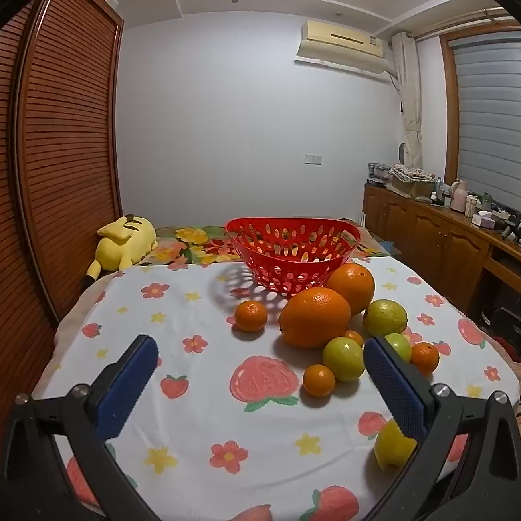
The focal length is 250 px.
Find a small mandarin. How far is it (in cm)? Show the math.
Location: (251, 316)
Edge pixels: (233, 316), (267, 317)
Size in pixels = sqrt((267 - 233)**2 + (317 - 316)**2) = 34 px
Real size ~ 4.7 cm
Distance from the camera = focal length * real size / size in pixels = 250 * 4.7 / 34 = 34.6 cm
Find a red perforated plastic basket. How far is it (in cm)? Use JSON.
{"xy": [292, 249], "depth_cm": 55.1}
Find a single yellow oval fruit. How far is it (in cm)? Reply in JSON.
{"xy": [394, 445], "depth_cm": 13.7}
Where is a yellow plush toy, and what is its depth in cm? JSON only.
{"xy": [126, 241], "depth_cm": 94.5}
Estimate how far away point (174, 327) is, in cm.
34.1
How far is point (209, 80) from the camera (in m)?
1.67
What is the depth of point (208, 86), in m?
1.70
